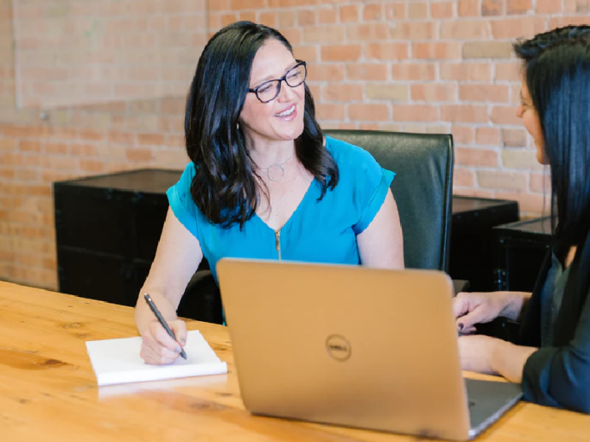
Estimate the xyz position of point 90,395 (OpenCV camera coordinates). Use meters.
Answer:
(-0.30, 0.25, 1.33)

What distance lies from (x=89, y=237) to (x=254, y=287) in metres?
2.62

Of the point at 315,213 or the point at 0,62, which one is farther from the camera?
the point at 0,62

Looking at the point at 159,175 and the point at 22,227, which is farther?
the point at 22,227

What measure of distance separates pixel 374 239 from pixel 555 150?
76 centimetres

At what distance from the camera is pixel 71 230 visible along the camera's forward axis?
370cm

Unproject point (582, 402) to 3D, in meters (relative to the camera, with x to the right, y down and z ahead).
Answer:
(0.36, 0.23, 1.16)

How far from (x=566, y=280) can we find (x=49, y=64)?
10.5ft

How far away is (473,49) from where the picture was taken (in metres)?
2.98

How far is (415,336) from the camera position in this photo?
3.41 feet

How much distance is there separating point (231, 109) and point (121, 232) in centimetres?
169

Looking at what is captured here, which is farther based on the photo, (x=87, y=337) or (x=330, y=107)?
(x=330, y=107)

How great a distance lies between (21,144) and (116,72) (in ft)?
2.93

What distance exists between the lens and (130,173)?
12.7 feet

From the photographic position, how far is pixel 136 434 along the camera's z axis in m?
1.18

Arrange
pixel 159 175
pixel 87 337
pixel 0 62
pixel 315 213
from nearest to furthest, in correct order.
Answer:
pixel 87 337 < pixel 315 213 < pixel 159 175 < pixel 0 62

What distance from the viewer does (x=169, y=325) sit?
60.2 inches

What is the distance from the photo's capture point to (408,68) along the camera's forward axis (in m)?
3.16

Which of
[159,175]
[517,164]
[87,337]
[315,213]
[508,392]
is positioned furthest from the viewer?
[159,175]

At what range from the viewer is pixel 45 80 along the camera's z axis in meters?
4.16

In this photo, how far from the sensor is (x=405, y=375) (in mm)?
1077

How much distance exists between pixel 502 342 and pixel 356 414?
29cm

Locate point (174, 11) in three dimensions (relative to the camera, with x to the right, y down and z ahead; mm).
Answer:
(-492, -858, 3787)
